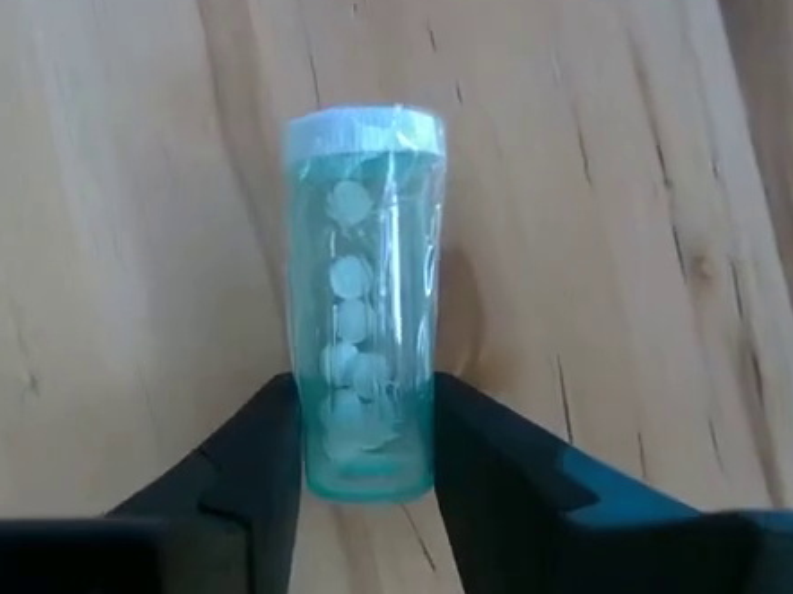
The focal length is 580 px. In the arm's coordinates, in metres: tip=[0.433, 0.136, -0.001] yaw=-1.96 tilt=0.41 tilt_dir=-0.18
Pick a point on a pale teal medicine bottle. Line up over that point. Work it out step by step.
Pale teal medicine bottle: pixel (363, 314)
Where the gripper would land: (373, 395)
Gap right in the picture ~ -0.002 m
Gap up in the picture ~ 0.014 m
Picture right, in the arm's axes = (cos(yaw), sin(yaw)) = (cos(-1.96), sin(-1.96)) = (-0.379, -0.925)
Picture up, in the arm's axes = (-sin(yaw), cos(yaw)) = (0.925, -0.379)
Move = gap right * picture right + gap up * picture up = -0.002 * (-0.379, -0.925) + 0.014 * (0.925, -0.379) = (0.014, -0.003) m
Goal = tip + move = (0.433, 0.136) + (0.014, -0.003) = (0.447, 0.133) m
Length of the move = sqrt(0.014**2 + (-0.003)**2) = 0.014 m
Lined up already (within 0.02 m)? 0.014 < 0.02, so yes
